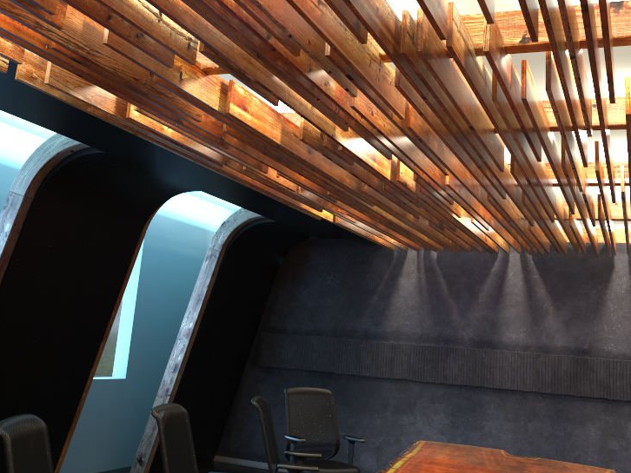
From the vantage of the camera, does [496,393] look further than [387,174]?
Yes

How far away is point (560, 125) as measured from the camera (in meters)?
4.09

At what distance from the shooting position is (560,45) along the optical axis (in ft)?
10.5

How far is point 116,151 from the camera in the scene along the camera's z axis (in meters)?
6.11

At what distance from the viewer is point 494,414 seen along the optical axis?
9.42m

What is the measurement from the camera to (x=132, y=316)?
9740 mm

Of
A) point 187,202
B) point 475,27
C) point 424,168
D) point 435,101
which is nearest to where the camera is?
point 475,27

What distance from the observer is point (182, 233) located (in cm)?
1070

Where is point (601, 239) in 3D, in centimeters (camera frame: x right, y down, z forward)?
(344, 2, 924)

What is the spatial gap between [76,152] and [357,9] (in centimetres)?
406

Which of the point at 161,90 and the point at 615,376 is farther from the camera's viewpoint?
the point at 615,376

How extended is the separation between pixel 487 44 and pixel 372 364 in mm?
7336

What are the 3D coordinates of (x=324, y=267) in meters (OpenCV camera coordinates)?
(0.12, 0.42, 10.55)

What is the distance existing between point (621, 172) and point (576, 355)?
4027 millimetres

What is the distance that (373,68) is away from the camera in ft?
12.1

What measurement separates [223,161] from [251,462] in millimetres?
5966

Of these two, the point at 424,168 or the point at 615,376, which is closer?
the point at 424,168

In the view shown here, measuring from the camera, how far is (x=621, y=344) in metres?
8.99

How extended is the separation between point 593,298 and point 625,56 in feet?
16.5

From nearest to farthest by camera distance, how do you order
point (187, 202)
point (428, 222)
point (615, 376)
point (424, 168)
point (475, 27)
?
point (475, 27) → point (424, 168) → point (428, 222) → point (615, 376) → point (187, 202)

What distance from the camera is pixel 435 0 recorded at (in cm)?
288

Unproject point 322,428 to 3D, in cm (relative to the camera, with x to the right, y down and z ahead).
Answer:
(7, 184, 763)

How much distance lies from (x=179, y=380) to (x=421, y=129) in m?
5.79
